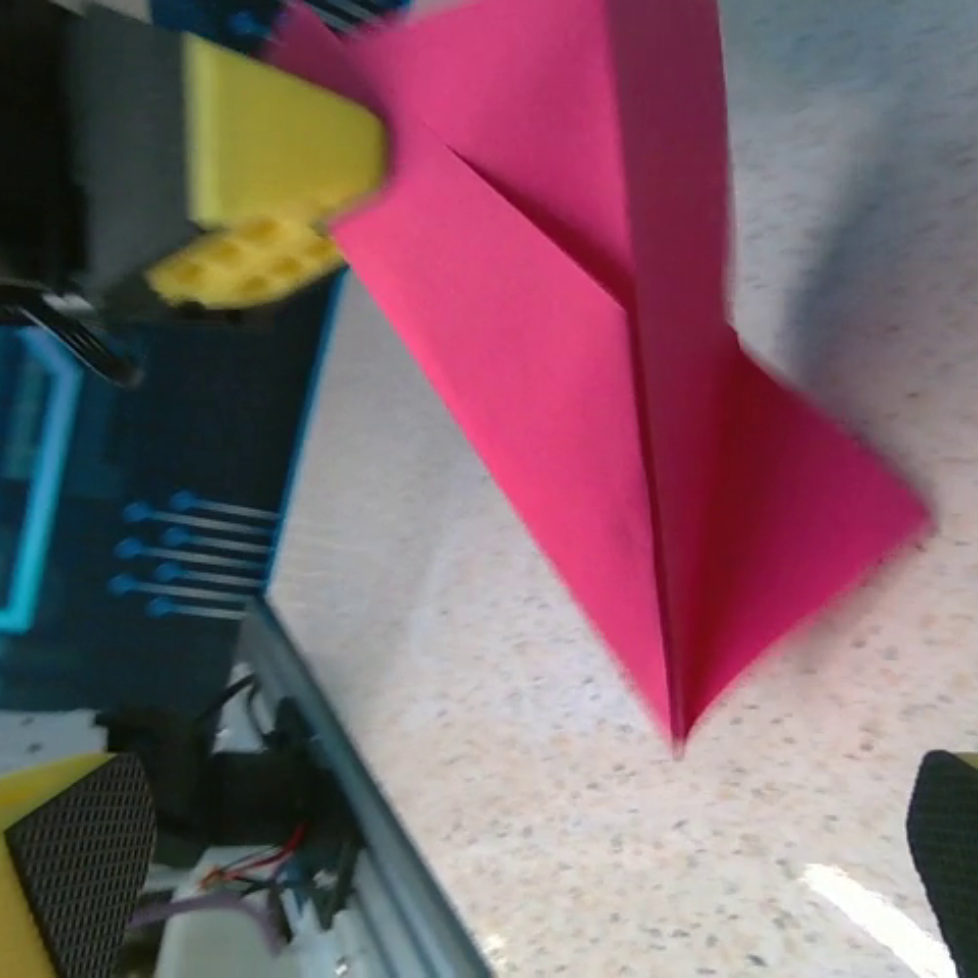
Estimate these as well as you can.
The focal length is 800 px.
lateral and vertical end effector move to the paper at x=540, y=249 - right 0.1in, then up 1.8in
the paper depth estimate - 6.3in
